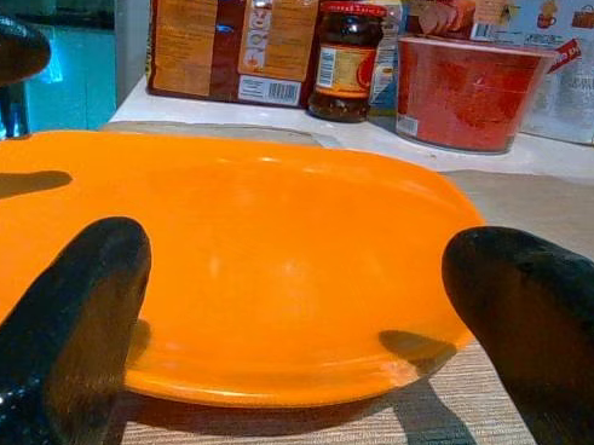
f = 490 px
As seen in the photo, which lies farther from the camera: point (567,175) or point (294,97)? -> point (294,97)
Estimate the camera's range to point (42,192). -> 21 cm
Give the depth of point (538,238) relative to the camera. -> 9 cm
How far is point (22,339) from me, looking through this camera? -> 6 cm
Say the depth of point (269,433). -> 12 cm
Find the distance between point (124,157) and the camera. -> 26 cm
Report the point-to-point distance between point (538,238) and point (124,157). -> 22 cm
